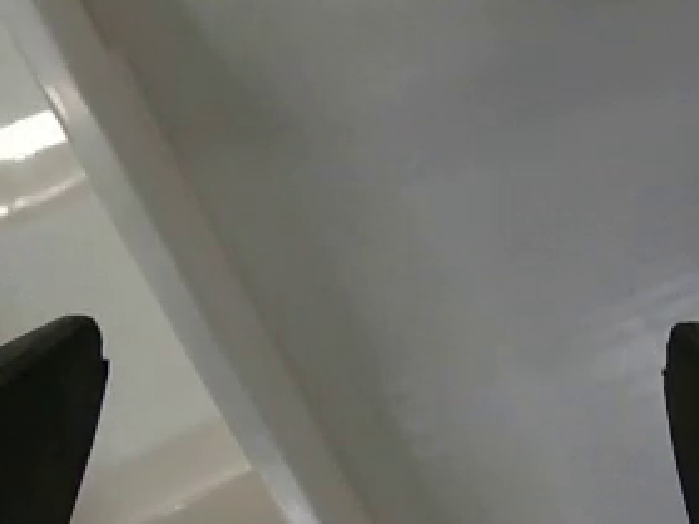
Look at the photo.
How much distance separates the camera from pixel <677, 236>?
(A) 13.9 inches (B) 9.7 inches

(B)

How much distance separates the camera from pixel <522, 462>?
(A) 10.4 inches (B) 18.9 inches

(A)

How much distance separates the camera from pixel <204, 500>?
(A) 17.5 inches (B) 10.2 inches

(B)

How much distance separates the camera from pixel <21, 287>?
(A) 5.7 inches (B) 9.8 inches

(B)

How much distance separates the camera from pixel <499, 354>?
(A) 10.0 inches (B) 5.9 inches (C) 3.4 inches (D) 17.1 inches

(A)

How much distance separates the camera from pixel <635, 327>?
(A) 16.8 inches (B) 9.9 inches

(B)

